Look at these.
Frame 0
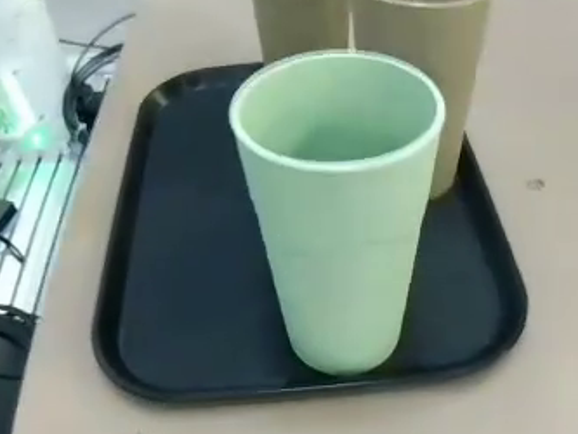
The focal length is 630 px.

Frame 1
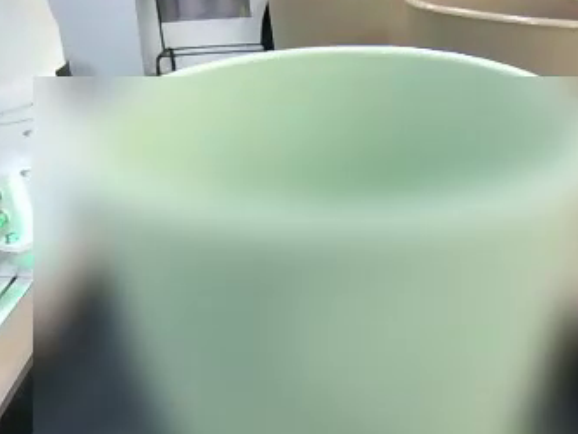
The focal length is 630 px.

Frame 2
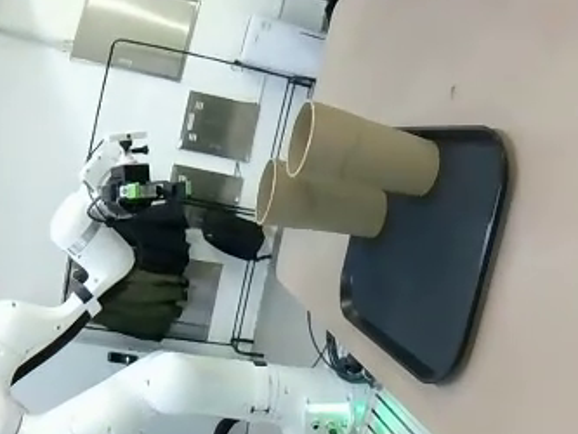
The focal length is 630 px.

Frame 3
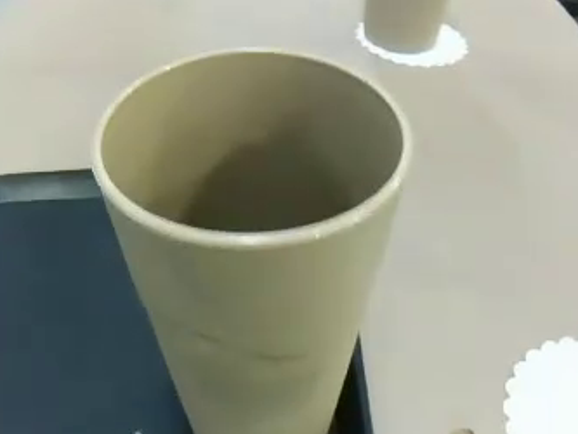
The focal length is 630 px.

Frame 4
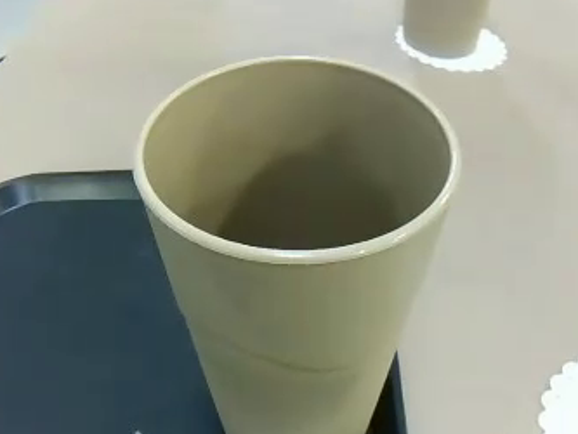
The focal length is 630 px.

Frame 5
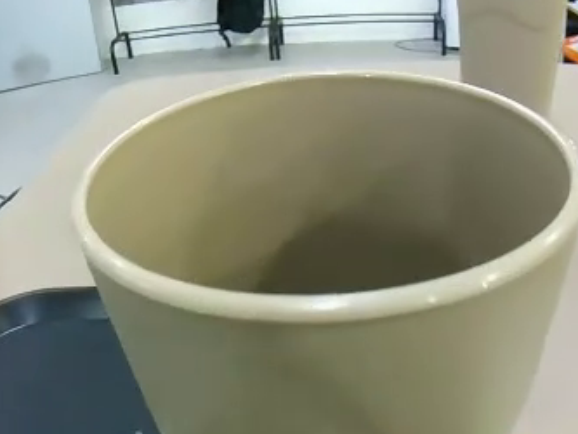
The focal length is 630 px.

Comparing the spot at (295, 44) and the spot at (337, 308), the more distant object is the spot at (295, 44).
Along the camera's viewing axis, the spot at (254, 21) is 3590 millimetres out.
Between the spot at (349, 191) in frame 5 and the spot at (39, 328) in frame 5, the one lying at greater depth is the spot at (39, 328) in frame 5.
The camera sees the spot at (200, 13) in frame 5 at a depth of 3845 millimetres.
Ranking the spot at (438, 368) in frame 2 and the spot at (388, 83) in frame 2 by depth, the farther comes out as the spot at (388, 83) in frame 2.
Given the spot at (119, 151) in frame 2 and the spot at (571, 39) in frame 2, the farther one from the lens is the spot at (119, 151) in frame 2.
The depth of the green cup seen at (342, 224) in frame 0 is 248 millimetres.
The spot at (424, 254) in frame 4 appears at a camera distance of 159 millimetres.
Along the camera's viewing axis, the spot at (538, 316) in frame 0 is 362 millimetres out.
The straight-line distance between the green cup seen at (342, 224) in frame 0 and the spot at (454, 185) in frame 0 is 226 millimetres.
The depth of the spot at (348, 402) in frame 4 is 200 millimetres.
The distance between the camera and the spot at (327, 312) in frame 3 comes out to 167 millimetres.
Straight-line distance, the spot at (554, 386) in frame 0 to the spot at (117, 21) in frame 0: 2693 millimetres.
